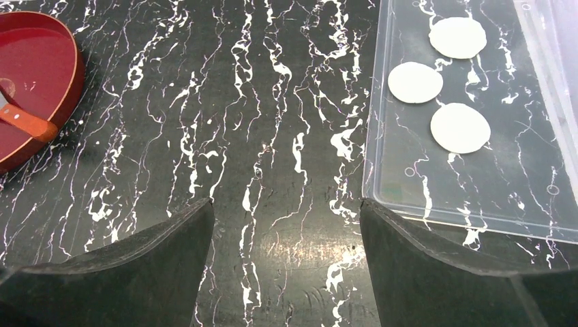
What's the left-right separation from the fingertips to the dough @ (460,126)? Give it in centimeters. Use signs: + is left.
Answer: -20.9
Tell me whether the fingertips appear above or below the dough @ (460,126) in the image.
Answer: below
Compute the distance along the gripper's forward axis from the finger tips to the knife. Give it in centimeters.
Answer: 18.6
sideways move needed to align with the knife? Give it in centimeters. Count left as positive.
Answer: 29.4
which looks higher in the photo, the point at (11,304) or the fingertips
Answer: the fingertips
